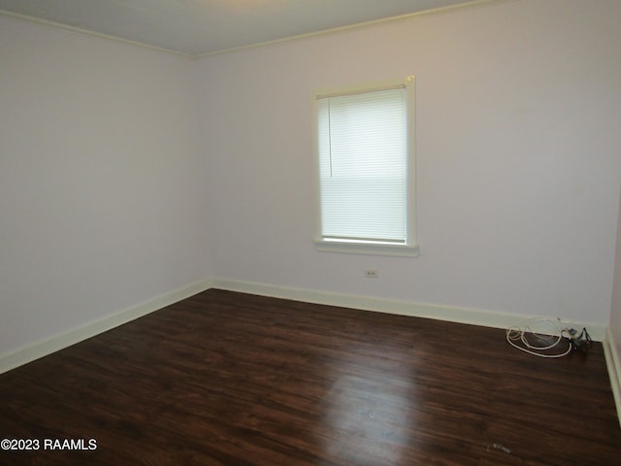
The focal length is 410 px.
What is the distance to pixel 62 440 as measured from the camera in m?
2.33

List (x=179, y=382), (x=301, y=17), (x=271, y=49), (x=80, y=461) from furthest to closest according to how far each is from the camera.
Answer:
1. (x=271, y=49)
2. (x=301, y=17)
3. (x=179, y=382)
4. (x=80, y=461)

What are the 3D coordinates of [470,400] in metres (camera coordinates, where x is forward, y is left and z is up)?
(2.55, -1.00, -1.05)

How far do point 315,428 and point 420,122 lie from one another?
103 inches

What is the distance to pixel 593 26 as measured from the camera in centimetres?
292

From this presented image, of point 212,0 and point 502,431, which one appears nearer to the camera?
point 502,431

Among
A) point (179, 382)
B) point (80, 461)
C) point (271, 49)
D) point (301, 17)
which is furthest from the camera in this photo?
point (271, 49)

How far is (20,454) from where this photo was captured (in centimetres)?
222

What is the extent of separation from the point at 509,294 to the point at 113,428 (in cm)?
314

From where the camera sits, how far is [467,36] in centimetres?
331

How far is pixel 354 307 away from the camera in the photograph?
422 centimetres

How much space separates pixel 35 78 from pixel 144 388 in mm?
2549

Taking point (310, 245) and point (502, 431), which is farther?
point (310, 245)

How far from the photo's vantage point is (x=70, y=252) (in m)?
3.55

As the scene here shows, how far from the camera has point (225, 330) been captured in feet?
12.5

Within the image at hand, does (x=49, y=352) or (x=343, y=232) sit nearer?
(x=49, y=352)

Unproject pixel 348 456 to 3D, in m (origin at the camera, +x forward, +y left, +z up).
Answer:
(2.12, -0.20, -1.16)

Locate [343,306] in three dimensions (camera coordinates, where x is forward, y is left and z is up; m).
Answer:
(4.28, -0.34, -0.77)

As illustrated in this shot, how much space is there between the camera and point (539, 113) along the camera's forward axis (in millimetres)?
3172

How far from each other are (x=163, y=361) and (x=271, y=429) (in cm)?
129

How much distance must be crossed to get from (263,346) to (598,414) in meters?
2.33

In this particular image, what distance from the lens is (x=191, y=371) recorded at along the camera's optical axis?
120 inches

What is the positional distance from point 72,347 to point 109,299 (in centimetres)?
53
